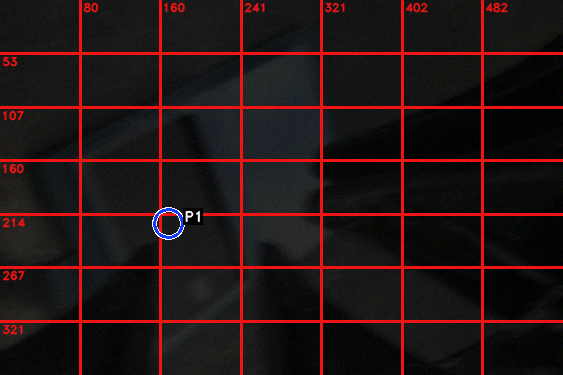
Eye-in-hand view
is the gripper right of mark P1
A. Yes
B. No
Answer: A
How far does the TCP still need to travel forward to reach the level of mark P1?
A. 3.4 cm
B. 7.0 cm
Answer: B
